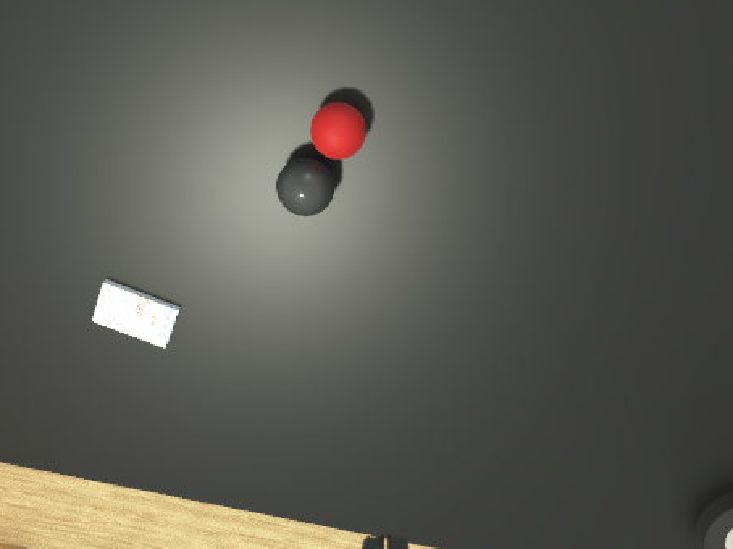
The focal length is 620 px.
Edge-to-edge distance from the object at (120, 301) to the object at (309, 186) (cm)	13.8
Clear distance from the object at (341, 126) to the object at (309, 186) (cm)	0.7
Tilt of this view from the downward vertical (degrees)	24
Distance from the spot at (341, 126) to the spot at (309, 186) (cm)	4.8
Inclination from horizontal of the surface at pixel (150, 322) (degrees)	0
